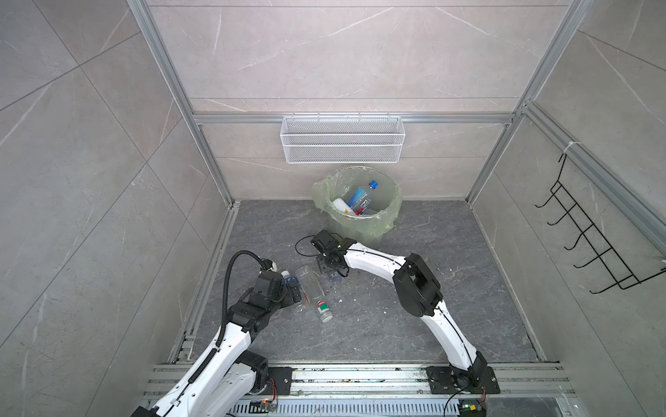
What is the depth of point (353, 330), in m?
0.85
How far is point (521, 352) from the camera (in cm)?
80.9
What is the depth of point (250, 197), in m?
1.25
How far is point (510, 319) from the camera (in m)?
0.88
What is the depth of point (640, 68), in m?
0.57
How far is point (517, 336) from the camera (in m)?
0.84
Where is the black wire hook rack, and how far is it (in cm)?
(625, 278), 58.8 cm
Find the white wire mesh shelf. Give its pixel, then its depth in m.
(303, 143), 0.952 m
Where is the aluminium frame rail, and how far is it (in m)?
(142, 10), 0.683 m
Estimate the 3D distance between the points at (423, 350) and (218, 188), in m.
1.06
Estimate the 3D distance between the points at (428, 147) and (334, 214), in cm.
53.1
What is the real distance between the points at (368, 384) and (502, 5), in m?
1.14
